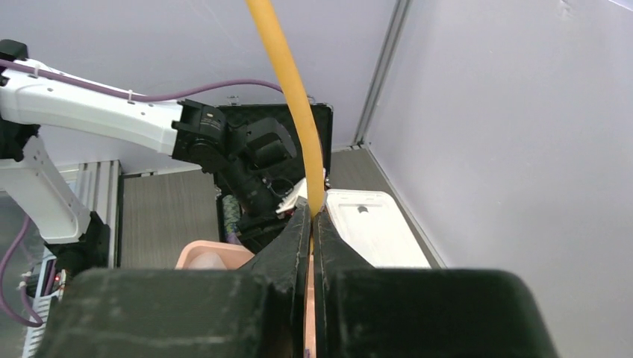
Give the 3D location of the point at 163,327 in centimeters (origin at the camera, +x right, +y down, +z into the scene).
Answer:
(-1.4, 1.4, 3.0)

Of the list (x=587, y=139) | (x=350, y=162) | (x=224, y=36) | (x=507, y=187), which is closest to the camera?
(x=587, y=139)

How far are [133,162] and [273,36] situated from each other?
918 millimetres

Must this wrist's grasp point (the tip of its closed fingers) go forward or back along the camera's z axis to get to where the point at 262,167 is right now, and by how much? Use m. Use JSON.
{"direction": "forward", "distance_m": 0.335}

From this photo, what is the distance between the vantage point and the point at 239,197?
499mm

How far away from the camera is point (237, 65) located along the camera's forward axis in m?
0.78

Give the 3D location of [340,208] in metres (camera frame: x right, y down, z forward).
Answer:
(0.057, 0.072, 0.824)

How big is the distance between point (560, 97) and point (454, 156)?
0.25 m

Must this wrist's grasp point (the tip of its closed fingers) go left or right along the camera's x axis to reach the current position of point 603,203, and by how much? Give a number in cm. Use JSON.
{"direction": "right", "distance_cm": 43.0}

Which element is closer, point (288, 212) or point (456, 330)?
point (456, 330)

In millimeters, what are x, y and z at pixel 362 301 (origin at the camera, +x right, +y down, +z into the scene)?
(4, 12, 32)

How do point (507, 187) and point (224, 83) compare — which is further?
point (224, 83)

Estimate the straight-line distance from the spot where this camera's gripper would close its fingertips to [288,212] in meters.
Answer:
0.36

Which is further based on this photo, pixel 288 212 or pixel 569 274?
pixel 569 274

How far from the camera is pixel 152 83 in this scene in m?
0.74

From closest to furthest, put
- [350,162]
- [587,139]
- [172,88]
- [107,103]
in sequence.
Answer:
[107,103]
[587,139]
[172,88]
[350,162]

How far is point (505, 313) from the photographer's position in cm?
3.1

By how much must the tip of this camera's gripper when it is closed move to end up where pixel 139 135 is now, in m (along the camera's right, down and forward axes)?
(-0.222, -0.073, 0.253)

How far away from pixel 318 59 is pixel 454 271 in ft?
2.87

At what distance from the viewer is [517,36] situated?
1.833ft

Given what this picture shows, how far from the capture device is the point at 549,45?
1.680ft

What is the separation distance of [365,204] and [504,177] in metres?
0.34

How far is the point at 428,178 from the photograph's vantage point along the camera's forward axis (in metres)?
0.83

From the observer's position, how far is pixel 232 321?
0.103 feet

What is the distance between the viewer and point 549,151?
1.770 feet

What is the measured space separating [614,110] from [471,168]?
27.3 centimetres

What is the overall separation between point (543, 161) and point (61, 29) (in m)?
0.92
